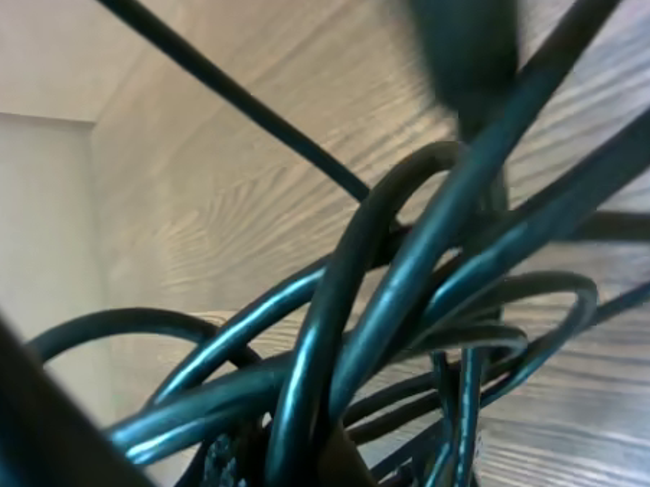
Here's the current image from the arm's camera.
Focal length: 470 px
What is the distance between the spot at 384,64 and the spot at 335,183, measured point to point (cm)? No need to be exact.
around 9 cm
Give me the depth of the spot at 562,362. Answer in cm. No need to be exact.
around 24 cm
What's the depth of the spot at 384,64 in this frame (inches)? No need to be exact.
around 12 in
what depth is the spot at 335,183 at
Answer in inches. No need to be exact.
around 14 in
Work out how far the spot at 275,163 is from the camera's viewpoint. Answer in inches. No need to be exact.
around 16 in
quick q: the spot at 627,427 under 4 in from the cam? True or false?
false
